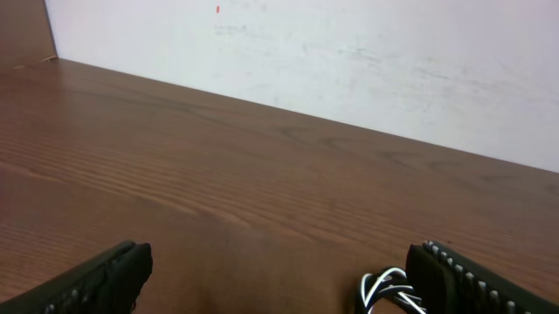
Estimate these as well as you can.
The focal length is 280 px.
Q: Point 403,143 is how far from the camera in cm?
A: 57.5
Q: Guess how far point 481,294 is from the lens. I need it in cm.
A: 6.3
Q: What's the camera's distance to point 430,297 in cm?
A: 8.2
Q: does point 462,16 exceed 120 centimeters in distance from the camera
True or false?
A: False.
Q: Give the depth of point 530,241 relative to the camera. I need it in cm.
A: 39.7
